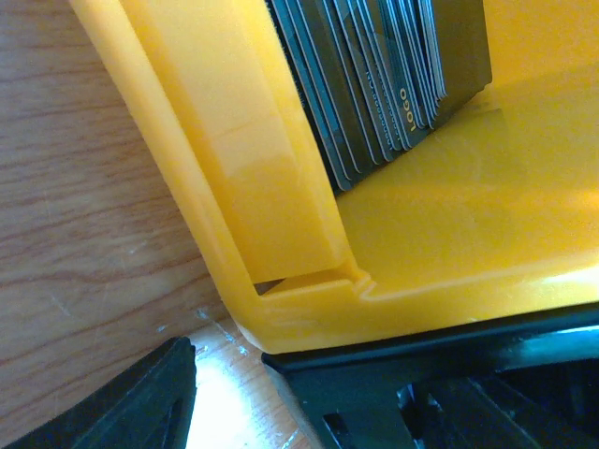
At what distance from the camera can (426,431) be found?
0.262 feet

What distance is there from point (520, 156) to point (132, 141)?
0.096 m

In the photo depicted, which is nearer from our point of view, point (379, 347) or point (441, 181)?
point (379, 347)

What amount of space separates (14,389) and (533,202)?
111 millimetres

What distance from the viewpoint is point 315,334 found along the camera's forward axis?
0.222 ft

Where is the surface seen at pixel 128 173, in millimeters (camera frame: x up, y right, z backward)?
(12, -38, -82)

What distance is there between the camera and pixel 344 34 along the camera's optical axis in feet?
0.354

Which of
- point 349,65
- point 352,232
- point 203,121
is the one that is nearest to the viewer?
point 203,121

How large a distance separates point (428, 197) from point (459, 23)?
0.316ft

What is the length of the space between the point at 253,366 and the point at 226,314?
0.018 metres

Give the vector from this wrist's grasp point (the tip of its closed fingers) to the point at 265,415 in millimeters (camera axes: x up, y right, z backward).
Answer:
(-22, -11, -13)

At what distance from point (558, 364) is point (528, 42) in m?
0.155

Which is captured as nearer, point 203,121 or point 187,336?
point 203,121

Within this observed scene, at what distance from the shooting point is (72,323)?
0.254ft

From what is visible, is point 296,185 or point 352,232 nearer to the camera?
point 296,185

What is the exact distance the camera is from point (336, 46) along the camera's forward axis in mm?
106

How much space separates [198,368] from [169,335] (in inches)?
0.50

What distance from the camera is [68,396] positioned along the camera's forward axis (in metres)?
0.078

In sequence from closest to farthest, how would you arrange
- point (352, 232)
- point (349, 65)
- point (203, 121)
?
point (203, 121), point (352, 232), point (349, 65)

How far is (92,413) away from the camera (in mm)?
57

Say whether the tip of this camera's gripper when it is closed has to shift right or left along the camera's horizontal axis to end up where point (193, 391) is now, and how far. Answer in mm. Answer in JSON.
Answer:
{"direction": "left", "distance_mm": 28}

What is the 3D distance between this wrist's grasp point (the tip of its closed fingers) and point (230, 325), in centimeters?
2.1

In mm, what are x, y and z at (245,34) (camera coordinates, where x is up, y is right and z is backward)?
(29, -8, -55)

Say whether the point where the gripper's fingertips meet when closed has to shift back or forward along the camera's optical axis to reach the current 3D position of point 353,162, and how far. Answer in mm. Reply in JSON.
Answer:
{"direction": "forward", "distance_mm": 19}

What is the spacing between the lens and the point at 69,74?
0.243ft

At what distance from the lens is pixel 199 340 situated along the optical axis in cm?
9.5

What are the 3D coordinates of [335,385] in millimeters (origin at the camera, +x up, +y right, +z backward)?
(-31, 8, -71)
